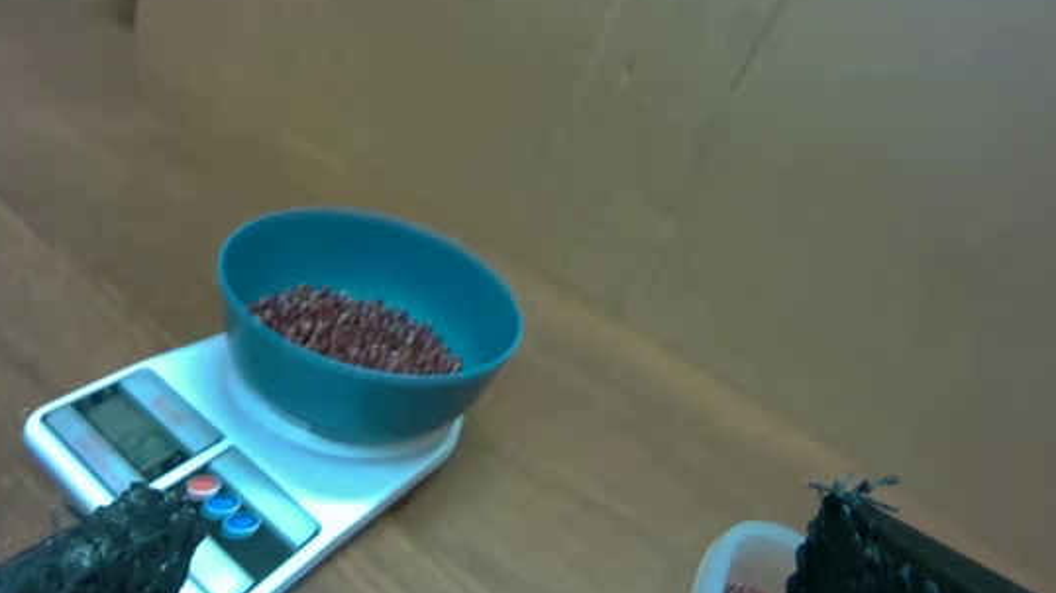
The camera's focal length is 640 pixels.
the on-screen vertical direction for getting the scale at (167, 427) to the bowl at (360, 252) is up
Moving the bowl at (360, 252) over to the scale at (167, 427) requires a horizontal shift in the frame to the left.
